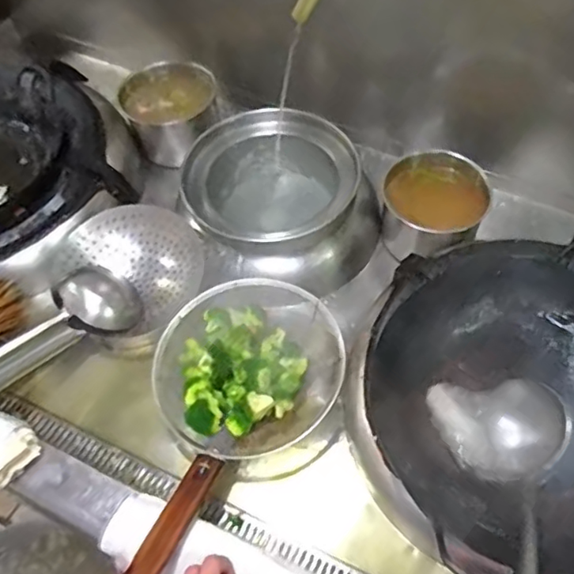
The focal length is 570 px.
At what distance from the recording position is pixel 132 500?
0.781m

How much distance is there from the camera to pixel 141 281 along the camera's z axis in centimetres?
107.2

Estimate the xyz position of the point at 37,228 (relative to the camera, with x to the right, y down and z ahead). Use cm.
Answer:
(-42.8, -9.9, 105.6)

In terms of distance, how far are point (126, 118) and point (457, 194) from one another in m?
0.686

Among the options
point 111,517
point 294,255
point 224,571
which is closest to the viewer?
point 224,571

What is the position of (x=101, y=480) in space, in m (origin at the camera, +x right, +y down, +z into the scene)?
(-0.256, 0.273, 0.831)

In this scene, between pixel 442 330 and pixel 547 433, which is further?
pixel 442 330

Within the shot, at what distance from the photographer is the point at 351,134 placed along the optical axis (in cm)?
129.1

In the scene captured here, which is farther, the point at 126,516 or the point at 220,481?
the point at 220,481

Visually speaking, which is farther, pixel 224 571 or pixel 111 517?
pixel 111 517

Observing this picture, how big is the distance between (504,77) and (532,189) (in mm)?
236

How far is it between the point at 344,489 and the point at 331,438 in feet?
0.264

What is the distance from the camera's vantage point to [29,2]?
4.567 feet

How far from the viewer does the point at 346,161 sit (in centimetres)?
101.4

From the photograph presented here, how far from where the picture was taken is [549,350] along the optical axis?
84.1 centimetres

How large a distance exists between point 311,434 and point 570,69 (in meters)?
0.853

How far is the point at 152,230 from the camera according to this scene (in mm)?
1066

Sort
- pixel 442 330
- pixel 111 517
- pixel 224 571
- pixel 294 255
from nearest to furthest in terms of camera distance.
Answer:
pixel 224 571, pixel 111 517, pixel 442 330, pixel 294 255

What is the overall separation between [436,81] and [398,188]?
0.988 ft

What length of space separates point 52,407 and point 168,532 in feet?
1.185

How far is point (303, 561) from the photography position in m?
0.813

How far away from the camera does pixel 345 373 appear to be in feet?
2.925

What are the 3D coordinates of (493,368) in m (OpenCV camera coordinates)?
(0.313, 0.123, 0.832)
